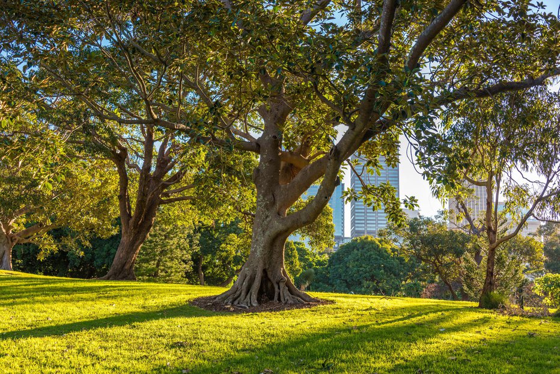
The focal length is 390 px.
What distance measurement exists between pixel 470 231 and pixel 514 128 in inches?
500

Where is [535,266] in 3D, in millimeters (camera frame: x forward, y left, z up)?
(29062, -19274, -5957)

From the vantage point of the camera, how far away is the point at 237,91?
961 centimetres

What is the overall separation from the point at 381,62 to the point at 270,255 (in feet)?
22.6

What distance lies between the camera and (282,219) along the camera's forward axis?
1138 cm

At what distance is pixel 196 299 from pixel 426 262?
2200 centimetres

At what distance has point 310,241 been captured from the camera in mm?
20125

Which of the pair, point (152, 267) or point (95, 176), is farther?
point (152, 267)

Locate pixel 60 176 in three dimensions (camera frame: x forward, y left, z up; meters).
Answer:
(7.00, 3.99, 0.19)

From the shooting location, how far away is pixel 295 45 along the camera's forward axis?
696 centimetres

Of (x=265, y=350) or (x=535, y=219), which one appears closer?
(x=265, y=350)

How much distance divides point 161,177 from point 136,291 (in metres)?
7.14

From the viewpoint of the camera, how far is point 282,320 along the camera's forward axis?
852 centimetres

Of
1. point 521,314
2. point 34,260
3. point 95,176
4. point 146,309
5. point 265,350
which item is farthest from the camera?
point 34,260

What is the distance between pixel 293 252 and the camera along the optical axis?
33.7m

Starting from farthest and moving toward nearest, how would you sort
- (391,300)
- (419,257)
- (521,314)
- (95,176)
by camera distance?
(419,257), (95,176), (391,300), (521,314)

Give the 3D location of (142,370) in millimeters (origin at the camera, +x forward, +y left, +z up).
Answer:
(4695, 1680, -2228)

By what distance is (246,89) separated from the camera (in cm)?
945

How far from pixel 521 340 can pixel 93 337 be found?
7479mm

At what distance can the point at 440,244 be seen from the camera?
27984mm

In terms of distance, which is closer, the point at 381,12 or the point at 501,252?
the point at 381,12

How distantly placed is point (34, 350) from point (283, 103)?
371 inches

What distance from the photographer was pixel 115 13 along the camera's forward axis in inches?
345
